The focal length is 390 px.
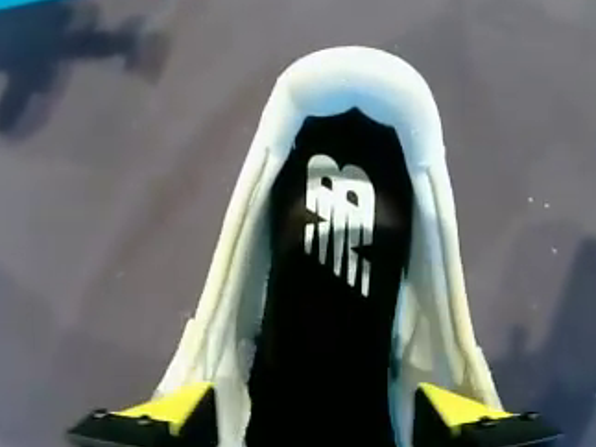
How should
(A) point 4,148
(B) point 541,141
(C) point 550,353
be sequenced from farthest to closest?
(A) point 4,148
(B) point 541,141
(C) point 550,353

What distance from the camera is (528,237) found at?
192 mm

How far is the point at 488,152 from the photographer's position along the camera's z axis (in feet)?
0.661

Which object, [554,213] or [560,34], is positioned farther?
[560,34]

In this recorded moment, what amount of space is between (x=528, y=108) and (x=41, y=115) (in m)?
0.324

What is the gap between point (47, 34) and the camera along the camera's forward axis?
0.781 feet

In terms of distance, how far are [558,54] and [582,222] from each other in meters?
0.122

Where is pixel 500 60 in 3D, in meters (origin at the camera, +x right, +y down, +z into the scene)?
(0.130, -0.108, 0.212)

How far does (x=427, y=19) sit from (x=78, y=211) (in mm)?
249

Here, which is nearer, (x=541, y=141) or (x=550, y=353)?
(x=550, y=353)

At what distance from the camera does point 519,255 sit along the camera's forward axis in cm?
19.1

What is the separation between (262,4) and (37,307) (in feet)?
0.788

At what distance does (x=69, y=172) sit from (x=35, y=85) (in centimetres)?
8.9

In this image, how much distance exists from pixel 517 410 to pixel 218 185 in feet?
0.690

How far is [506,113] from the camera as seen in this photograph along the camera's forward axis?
20.5cm

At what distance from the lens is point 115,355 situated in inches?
7.60

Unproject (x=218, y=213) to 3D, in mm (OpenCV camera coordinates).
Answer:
(-42, -6, 203)

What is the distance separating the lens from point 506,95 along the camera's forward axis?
0.207 meters

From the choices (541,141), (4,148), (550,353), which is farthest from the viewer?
(4,148)

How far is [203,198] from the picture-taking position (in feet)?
0.673

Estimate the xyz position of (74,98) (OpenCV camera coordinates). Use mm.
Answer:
(-152, -86, 223)

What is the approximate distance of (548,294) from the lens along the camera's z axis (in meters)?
0.186
